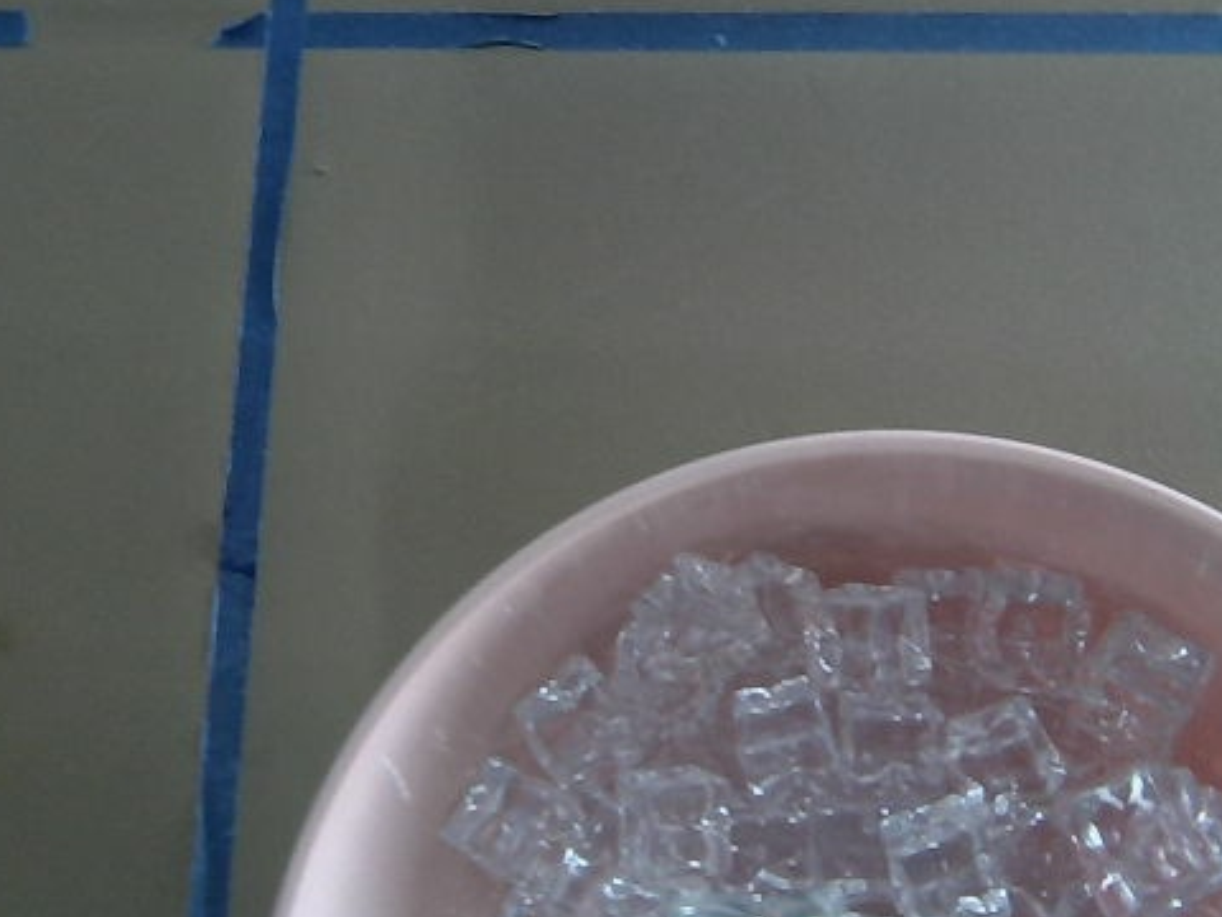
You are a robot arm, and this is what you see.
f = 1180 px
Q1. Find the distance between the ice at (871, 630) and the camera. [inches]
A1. 9.3

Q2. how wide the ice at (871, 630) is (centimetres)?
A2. 2.4

